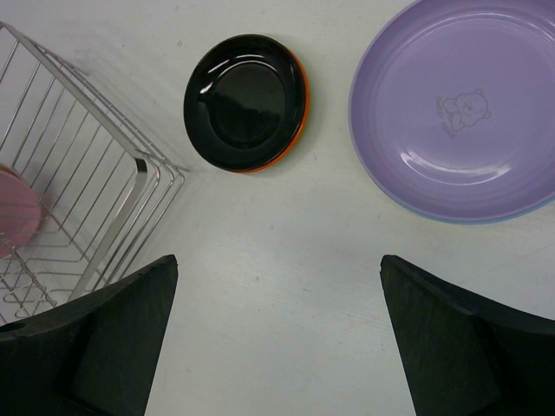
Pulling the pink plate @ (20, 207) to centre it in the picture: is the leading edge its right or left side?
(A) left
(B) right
(B)
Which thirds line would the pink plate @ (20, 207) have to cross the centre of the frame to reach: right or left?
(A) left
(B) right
(B)
